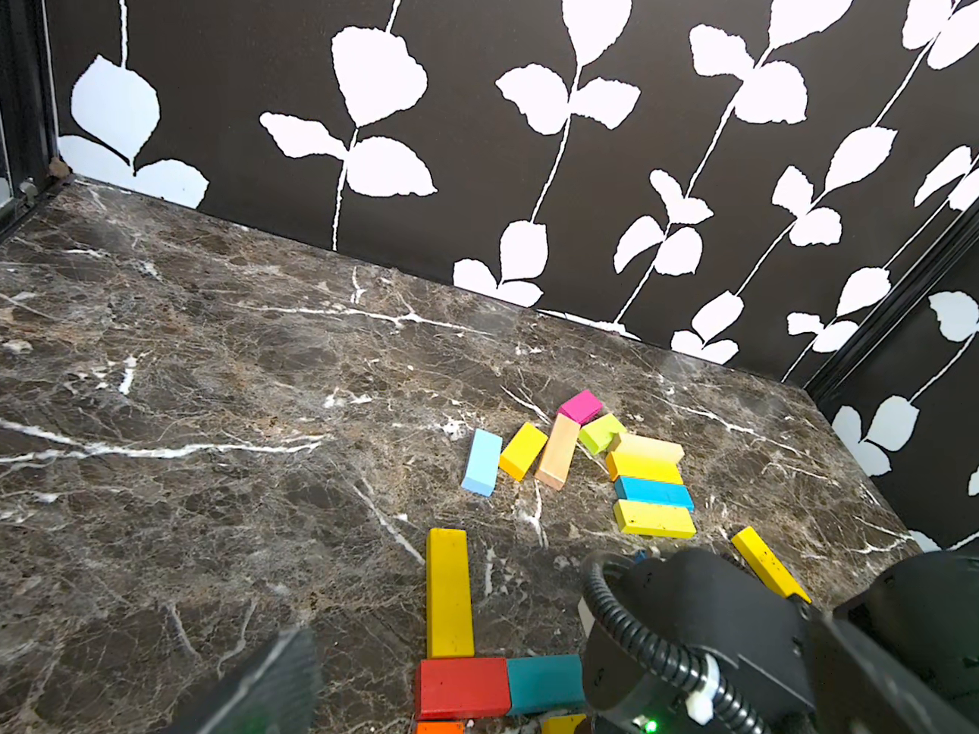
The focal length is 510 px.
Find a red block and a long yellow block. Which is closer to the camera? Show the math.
Red block: pixel (464, 690), depth ≈ 33.1 cm
Long yellow block: pixel (646, 519), depth ≈ 52.0 cm
Comparison: 33.1 < 52.0
Closer: red block
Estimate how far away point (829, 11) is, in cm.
61.7
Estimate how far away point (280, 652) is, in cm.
8.6
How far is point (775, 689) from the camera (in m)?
0.165
